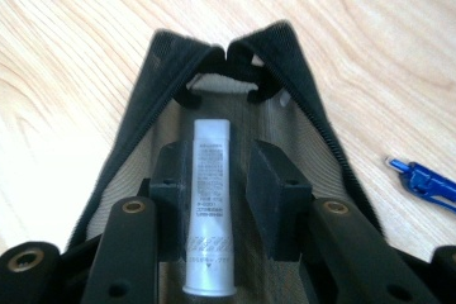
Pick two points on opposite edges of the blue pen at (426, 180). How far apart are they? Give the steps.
True size: about 1.5 cm
Endpoints: (419, 195), (431, 170)
Size in pixels = sqrt((431 - 419)^2 + (195 - 170)^2) = 28 px
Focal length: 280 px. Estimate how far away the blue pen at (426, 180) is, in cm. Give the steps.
Depth = focal length * true size / size in pixels = 280 * 1.5 / 28 = 15.0 cm
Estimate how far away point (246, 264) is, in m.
0.15
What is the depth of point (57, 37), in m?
0.20
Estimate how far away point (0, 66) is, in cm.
19.4
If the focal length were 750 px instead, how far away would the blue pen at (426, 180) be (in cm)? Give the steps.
Depth = focal length * true size / size in pixels = 750 * 1.5 / 28 = 40.2 cm
